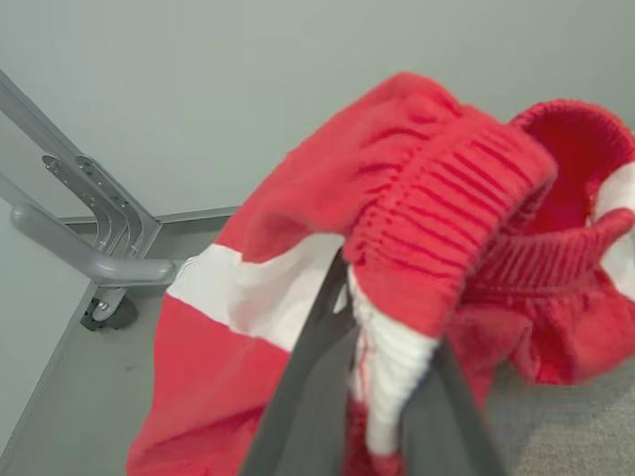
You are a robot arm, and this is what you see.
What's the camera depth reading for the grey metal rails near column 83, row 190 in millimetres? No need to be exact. I'd say 773 mm.
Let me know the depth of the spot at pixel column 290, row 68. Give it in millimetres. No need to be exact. 533 mm, roughly.
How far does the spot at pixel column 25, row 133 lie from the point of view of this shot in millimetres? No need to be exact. It's 682 mm away.
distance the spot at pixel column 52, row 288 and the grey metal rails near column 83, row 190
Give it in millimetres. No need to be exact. Around 170 mm, point to point.
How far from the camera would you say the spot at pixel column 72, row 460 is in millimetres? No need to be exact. Close to 659 mm.
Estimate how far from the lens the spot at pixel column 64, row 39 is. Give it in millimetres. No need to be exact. I'd say 569 mm.
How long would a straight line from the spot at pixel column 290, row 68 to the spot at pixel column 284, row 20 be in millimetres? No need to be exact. They're about 59 mm apart.
